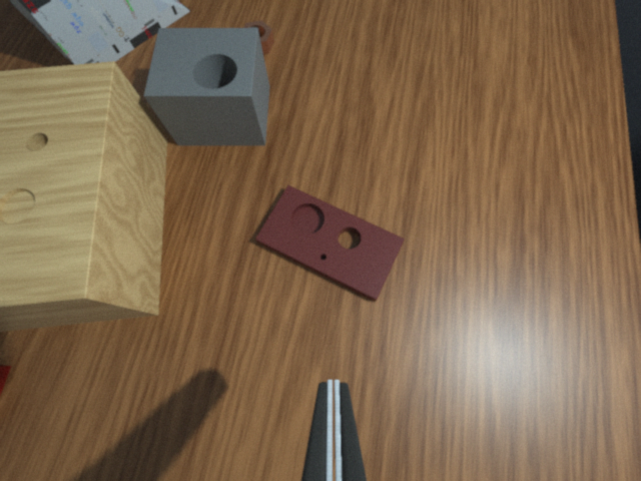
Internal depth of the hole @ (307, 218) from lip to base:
0.007m
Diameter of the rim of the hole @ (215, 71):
0.031m
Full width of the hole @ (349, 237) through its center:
0.017m
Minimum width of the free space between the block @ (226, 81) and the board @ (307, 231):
0.046m
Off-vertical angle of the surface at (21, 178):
90 deg
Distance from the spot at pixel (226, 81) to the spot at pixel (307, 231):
0.134m
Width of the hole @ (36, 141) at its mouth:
0.013m
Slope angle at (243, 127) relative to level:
90 deg
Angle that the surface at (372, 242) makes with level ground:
0 deg
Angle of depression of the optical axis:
71 deg
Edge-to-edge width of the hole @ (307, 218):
0.025m
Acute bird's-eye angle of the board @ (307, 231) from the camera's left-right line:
27 deg
